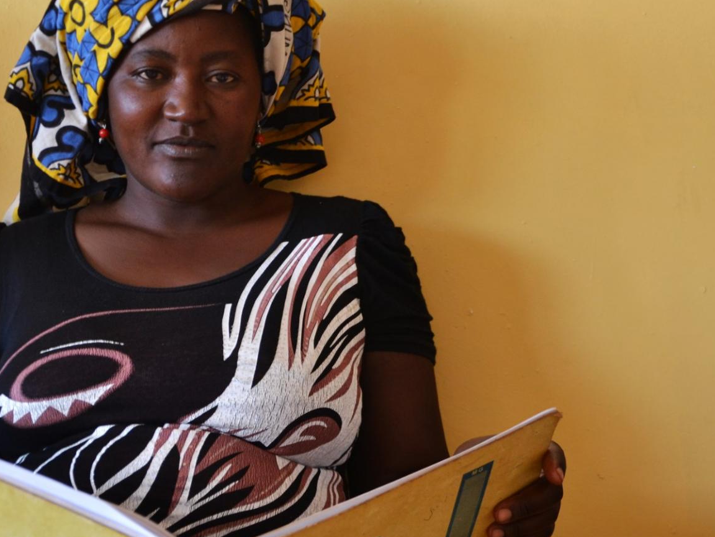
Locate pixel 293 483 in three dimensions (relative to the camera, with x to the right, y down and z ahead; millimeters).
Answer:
(-77, 259, 1107)

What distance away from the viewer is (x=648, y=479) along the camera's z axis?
141 cm

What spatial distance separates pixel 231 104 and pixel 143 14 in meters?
0.15

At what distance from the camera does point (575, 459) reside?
1.41 m

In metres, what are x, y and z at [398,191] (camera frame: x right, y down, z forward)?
(0.06, -0.12, 1.41)

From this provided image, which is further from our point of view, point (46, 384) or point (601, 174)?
point (601, 174)

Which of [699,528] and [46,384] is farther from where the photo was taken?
[699,528]

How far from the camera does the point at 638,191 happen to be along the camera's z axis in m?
1.40

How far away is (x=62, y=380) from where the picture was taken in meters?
1.10

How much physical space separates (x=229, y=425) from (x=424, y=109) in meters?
0.58

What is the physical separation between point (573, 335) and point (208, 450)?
61 cm

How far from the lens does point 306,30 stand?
1254mm

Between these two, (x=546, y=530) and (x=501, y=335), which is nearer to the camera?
(x=546, y=530)

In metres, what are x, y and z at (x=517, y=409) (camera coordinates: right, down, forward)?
(0.25, 0.22, 1.41)

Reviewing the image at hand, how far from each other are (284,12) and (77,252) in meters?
0.41

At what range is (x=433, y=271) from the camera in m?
1.41

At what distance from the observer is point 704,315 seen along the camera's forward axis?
4.62 feet

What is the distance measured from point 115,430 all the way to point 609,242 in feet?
2.55

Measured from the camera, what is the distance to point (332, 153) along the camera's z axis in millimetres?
1418

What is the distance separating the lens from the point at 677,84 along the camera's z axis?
1392mm

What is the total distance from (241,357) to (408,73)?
21.3 inches
